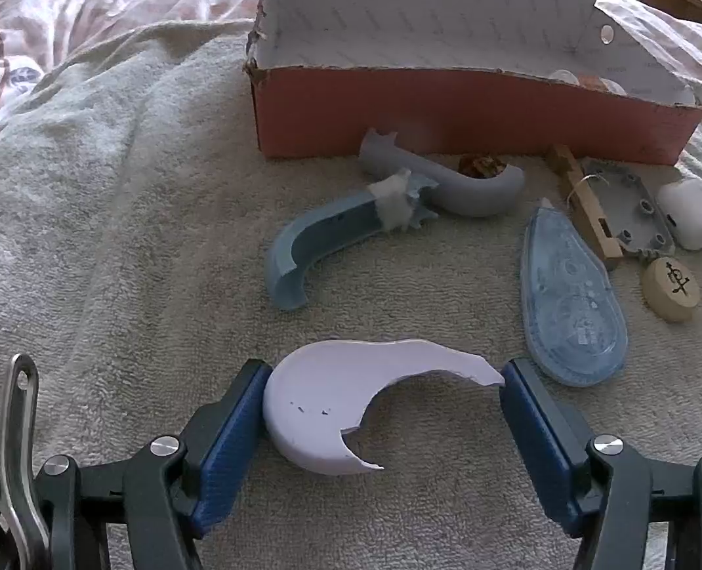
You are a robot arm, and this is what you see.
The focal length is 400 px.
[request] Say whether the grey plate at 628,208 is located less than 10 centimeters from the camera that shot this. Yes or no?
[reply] No.
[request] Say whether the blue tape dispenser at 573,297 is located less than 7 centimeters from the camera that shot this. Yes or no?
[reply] No.
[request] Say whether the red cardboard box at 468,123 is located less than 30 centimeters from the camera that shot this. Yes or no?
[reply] Yes.
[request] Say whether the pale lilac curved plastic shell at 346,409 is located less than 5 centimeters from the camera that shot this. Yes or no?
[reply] No.
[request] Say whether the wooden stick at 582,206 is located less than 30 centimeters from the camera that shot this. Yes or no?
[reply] Yes.
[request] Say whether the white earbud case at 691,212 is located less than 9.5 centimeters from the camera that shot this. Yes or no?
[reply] No.
